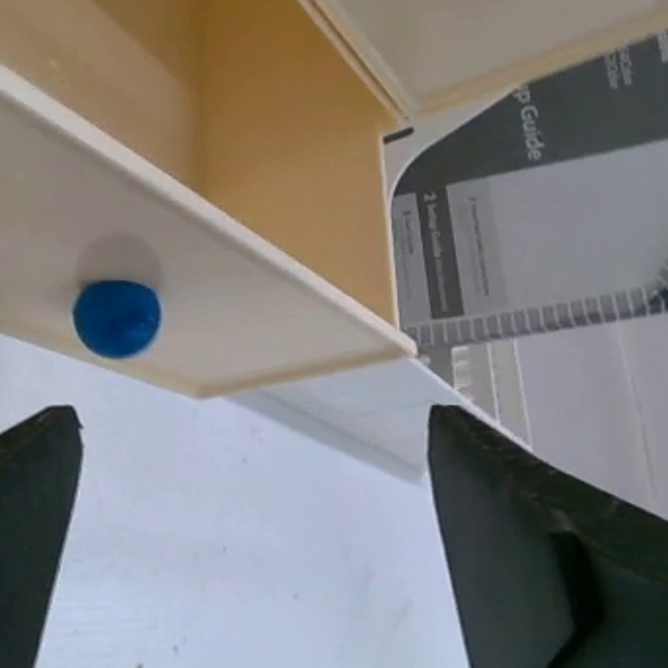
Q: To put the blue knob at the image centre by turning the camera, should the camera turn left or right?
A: Left.
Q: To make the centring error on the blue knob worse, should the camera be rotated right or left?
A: Right.
